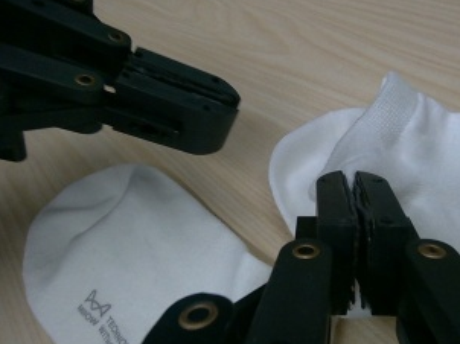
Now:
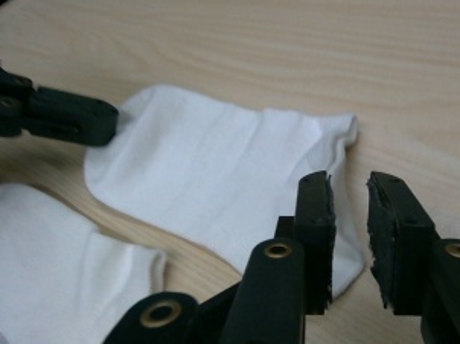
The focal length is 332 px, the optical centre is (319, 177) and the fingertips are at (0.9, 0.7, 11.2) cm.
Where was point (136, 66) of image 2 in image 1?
[272, 45]
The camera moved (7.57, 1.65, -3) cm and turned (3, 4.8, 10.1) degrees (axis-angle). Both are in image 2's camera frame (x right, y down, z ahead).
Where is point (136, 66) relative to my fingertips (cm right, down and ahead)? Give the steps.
Same point in image 1: (272, 45)
Lens distortion: small
Corrected for the turn = (272, 45) rotated by (-3, -4.8, -10.1) degrees = (223, 75)
Parallax in x = 223 - 136 = 87 px
Pixels from centre = 223 - 319 = -96 px
Depth = (focal length × move right - pixels from centre × move ahead) / parallax = (332 × 7.57 - (-96) × (-3)) / 87 = (2513.24 - 288) / 87 = 2225.24 / 87 = 25.6 cm
Right of the camera ≈ -14.3 cm
Down from the camera ≈ -8.7 cm
From the fingertips = (right, down, depth) - fingertips = (-14.3, -8.7, 25.6) - (0.9, 0.7, 11.2) = (-15.2, -9.4, 14.4) cm
Is that point where the fingertips would close? no
